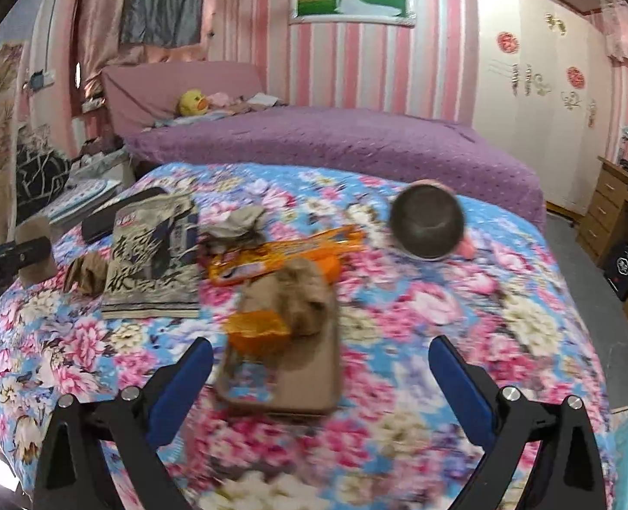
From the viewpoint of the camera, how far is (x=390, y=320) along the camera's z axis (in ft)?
0.613

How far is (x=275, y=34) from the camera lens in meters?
2.210

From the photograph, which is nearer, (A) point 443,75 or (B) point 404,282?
(B) point 404,282

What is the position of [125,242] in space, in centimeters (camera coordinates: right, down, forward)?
(-17.2, -1.2, 19.8)

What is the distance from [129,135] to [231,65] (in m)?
1.476

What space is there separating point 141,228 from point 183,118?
175.1 cm

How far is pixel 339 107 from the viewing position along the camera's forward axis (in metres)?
2.391

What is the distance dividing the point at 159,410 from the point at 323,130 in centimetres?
108.0

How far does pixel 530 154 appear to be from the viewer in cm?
160.8

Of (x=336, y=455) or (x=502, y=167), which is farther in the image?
(x=502, y=167)

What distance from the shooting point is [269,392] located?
5.54 inches

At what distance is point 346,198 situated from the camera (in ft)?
1.128

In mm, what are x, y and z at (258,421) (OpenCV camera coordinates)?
(-31, 93, 125)

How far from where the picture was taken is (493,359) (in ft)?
0.493

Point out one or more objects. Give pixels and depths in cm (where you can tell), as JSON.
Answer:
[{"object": "crumpled grey-brown wad", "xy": [237, 226], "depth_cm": 23.3}, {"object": "orange wrapper", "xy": [275, 255], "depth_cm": 23.4}, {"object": "small brown scrap", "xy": [86, 274]}]

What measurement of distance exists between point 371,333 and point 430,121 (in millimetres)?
2311

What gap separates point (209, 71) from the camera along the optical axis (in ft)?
5.942

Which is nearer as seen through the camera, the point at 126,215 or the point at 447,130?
the point at 126,215
